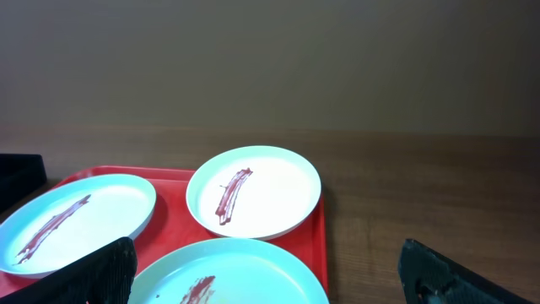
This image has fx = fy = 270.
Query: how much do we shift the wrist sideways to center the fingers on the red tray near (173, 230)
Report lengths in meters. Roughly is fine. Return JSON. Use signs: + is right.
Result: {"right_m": -0.12}
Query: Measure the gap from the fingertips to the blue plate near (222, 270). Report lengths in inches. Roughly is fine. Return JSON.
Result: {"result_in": 8}
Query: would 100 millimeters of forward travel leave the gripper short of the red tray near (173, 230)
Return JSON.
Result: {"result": true}
